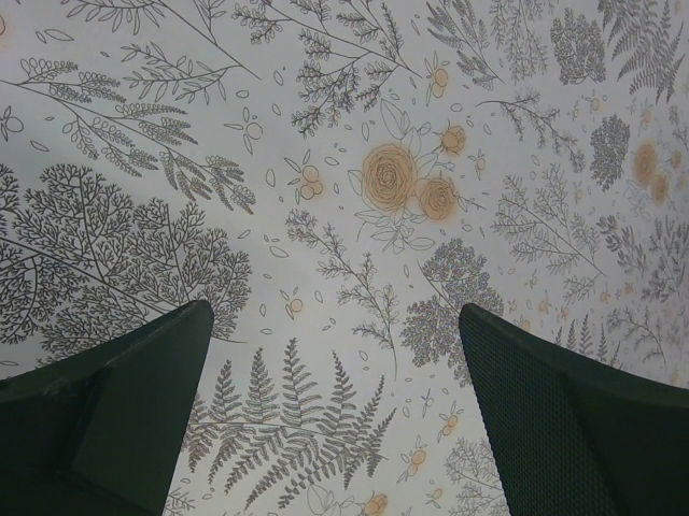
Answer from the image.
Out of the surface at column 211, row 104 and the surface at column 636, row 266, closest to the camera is the surface at column 211, row 104.
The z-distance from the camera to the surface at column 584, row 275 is 364 mm.
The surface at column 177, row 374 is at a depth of 120 mm.
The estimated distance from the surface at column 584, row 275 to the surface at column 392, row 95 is 245 mm.
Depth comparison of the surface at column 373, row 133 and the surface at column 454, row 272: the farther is the surface at column 454, row 272.
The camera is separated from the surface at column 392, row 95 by 243 mm.
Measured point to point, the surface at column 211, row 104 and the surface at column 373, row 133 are 91 mm apart.
